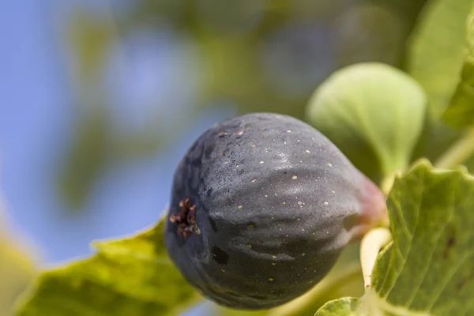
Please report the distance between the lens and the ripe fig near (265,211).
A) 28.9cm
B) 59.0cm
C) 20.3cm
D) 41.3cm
C
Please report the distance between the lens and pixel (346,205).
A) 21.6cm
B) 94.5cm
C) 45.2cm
A
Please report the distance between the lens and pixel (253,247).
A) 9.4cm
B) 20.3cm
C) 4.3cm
B
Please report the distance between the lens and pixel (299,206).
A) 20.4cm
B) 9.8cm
A
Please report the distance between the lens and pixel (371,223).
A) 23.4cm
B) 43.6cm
A
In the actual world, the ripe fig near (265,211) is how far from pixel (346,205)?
2.4cm
